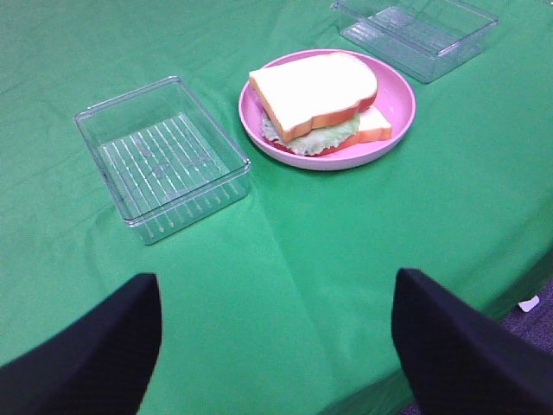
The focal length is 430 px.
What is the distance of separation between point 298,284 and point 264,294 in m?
0.03

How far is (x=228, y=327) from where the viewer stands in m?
0.37

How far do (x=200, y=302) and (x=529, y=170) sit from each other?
1.221 ft

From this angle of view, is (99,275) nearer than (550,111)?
Yes

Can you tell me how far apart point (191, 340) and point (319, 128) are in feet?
0.86

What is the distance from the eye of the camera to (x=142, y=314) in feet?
0.34

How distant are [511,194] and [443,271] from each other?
12.7cm

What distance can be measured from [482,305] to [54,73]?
0.63 m

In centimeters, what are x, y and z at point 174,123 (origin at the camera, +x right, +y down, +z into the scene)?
(-12.9, -8.4, 54.8)

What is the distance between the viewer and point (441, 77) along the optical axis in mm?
579

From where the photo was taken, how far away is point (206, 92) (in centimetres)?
58.4

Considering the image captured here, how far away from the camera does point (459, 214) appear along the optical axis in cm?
43.3

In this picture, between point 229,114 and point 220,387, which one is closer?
point 220,387

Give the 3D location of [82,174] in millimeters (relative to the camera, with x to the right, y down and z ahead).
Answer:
(-223, -17, 497)

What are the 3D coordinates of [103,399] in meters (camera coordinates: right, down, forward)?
(-0.033, 0.041, 0.084)

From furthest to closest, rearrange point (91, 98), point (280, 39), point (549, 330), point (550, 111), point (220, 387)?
point (549, 330) > point (280, 39) > point (91, 98) > point (550, 111) > point (220, 387)

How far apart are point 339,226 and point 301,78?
7.55 inches

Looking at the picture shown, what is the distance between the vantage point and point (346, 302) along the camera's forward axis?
37.8 centimetres

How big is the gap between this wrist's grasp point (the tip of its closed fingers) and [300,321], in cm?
26.3

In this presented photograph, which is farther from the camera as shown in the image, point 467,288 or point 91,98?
point 91,98

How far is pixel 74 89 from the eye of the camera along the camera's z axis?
60.8 cm

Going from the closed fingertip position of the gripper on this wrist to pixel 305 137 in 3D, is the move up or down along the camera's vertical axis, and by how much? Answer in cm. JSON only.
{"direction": "up", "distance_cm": 9.0}

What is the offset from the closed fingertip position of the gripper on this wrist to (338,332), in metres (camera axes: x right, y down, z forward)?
(0.054, 0.090, 0.241)

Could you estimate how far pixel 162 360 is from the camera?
35.3 centimetres

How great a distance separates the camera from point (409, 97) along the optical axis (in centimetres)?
50.9

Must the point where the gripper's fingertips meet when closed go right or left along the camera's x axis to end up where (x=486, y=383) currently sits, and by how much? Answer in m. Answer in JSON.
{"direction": "right", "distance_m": 0.036}

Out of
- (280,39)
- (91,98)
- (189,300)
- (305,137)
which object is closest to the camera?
(189,300)
